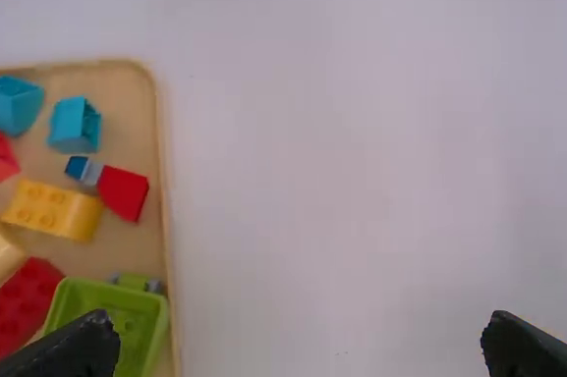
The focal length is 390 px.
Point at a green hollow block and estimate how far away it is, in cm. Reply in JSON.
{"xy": [138, 312], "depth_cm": 24.7}
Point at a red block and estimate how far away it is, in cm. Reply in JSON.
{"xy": [7, 321], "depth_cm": 24.5}
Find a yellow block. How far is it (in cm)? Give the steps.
Pixel: (46, 208)
Edge pixels: (47, 233), (59, 188)
Apparent size = √((59 − 47)² + (233 − 188)²) = 47 px
True size ≈ 3.1 cm
Distance from the camera = focal length × true size ÷ apparent size = 390 × 3.1 ÷ 47 = 25.7 cm
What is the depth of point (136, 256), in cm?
27.9
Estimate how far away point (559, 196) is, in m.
0.311
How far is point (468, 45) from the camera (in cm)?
33.8
